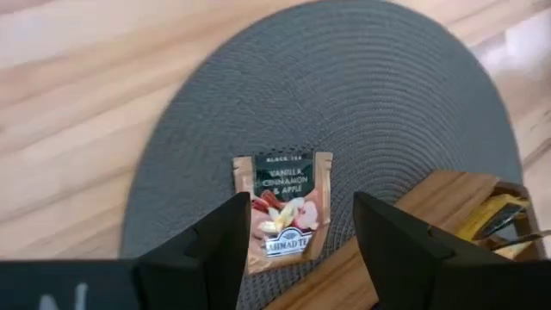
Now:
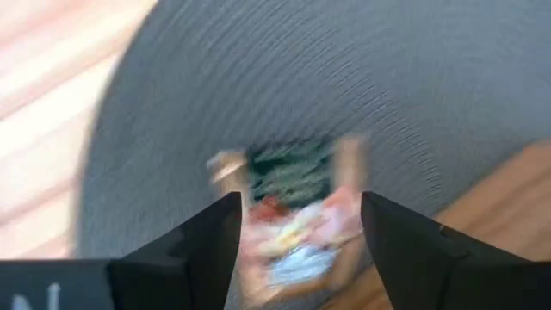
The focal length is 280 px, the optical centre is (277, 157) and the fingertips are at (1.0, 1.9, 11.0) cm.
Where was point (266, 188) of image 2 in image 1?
[265, 185]
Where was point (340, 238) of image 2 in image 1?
[315, 224]
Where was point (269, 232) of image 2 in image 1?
[266, 217]
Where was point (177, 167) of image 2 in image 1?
[207, 166]
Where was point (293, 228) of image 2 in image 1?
[282, 215]
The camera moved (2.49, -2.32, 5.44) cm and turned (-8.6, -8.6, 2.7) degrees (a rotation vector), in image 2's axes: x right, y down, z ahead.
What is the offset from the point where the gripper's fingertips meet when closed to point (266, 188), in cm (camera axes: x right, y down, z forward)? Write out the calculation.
Same point in image 1: (265, 185)
Lens distortion: small
Without the rotation = (265, 185) rotated by (8.6, 8.6, -2.7) degrees = (308, 142)
Parallax in y = 142 - 188 = -46 px
Pixels from centre = 142 - 157 = -15 px
Depth = (focal length · move down - pixels from centre · move ahead) / parallax = (280 · (-2.32) - (-15) · 5.44) / (-46) = (-649.6 - (-81.6)) / (-46) = -568 / (-46) = 12.3 cm
Right of the camera = (x - centre x) · depth / focal length = (266 - 277) · 12.3 / 280 = -0.5 cm
Down from the camera = (y - centre y) · depth / focal length = (188 - 157) · 12.3 / 280 = 1.4 cm
Offset = (right, down, depth) - fingertips = (-0.5, 1.4, 12.3) - (1.0, 1.9, 11.0) = (-1.5, -0.5, 1.3) cm
Between the fingers? maybe
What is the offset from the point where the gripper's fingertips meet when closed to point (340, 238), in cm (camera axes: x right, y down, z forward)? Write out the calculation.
Same point in image 1: (315, 224)
Lens distortion: small
Without the rotation = (315, 224) rotated by (8.6, 8.6, -2.7) degrees = (360, 179)
Parallax in y = 179 - 238 = -59 px
Pixels from centre = 179 - 157 = 22 px
Depth = (focal length · move down - pixels from centre · move ahead) / parallax = (280 · (-2.32) - 22 · 5.44) / (-59) = (-649.6 - 119.68) / (-59) = -769.28 / (-59) = 13.0 cm
Right of the camera = (x - centre x) · depth / focal length = (340 - 277) · 13.0 / 280 = 2.9 cm
Down from the camera = (y - centre y) · depth / focal length = (238 - 157) · 13.0 / 280 = 3.8 cm
Offset = (right, down, depth) - fingertips = (2.9, 3.8, 13.0) - (1.0, 1.9, 11.0) = (1.9, 1.9, 2.0) cm
Between the fingers? no
